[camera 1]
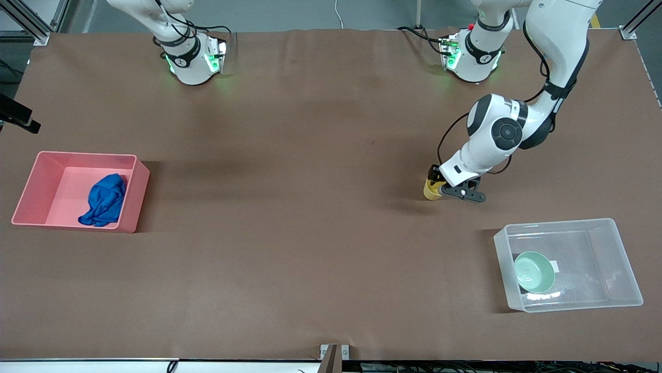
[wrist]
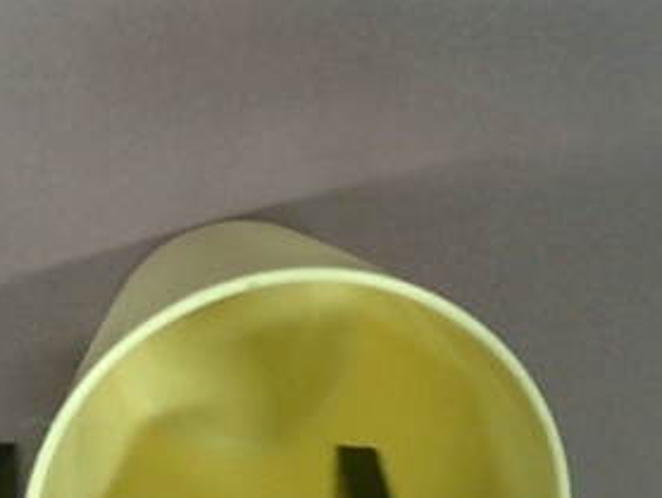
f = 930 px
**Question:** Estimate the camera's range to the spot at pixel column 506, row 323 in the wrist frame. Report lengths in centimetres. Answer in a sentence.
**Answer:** The camera is 21.7 cm from the spot at pixel column 506, row 323 in the wrist frame.

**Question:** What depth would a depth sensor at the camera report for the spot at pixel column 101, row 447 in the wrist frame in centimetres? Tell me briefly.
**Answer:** About 16.7 cm.

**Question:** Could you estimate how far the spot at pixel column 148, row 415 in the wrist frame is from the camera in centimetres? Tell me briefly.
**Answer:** About 19.6 cm from the camera.

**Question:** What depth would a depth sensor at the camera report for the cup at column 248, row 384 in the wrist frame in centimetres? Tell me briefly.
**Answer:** Approximately 20.0 cm.

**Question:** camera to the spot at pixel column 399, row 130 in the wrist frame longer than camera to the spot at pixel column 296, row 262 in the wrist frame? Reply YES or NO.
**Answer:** YES

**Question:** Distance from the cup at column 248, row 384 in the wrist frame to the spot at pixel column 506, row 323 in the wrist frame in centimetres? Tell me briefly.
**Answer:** Around 6.1 cm, point to point.

